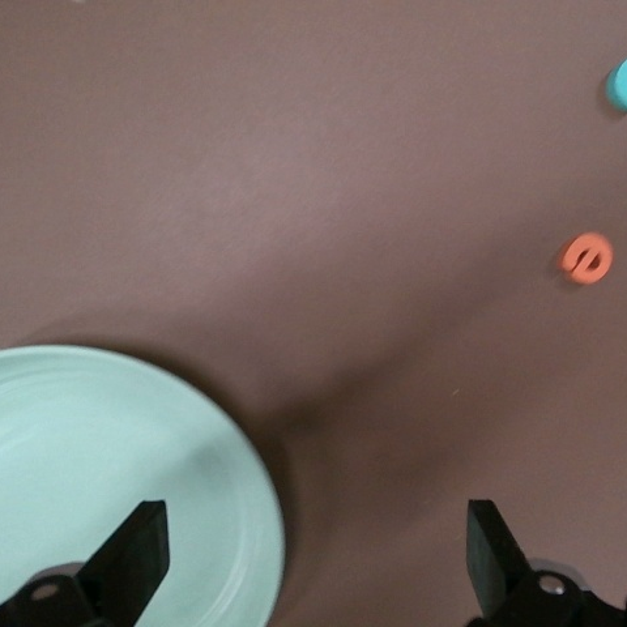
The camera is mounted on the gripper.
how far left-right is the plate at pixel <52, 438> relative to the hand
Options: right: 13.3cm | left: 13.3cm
left: 13.3cm
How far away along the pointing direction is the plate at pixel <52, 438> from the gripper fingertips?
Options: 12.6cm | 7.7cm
7.7cm
